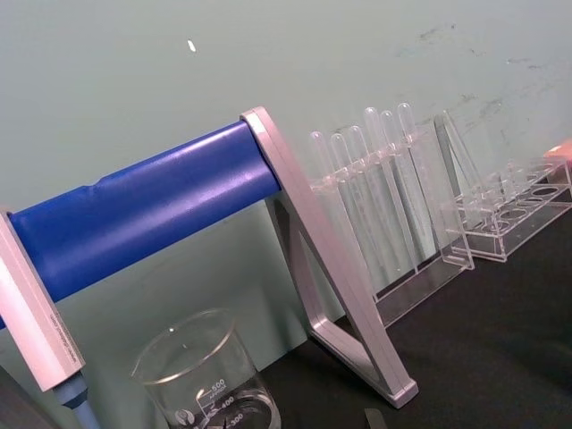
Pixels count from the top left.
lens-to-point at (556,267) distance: 44.2 centimetres.
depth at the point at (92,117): 40.3 centimetres.
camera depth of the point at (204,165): 29.4 centimetres.
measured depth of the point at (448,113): 59.2 centimetres.
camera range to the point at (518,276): 45.1 centimetres.
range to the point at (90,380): 41.1 centimetres.
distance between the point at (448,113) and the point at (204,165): 46.9 centimetres.
